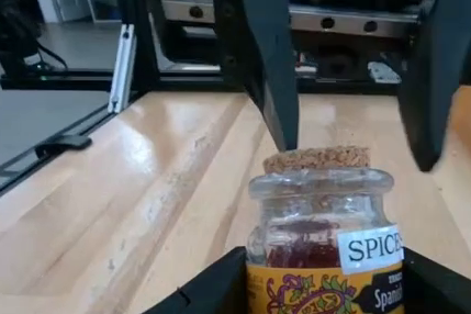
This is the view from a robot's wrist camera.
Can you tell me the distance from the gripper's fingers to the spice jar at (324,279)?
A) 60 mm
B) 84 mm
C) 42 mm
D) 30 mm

D

